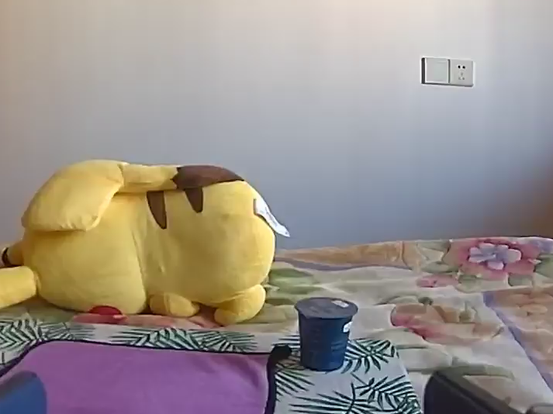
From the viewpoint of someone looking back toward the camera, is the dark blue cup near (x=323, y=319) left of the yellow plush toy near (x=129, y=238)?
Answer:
yes
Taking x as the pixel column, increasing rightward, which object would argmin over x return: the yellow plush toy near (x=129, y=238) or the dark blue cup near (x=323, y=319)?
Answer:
the yellow plush toy
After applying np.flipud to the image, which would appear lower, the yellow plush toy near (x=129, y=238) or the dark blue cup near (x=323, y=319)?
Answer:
the yellow plush toy
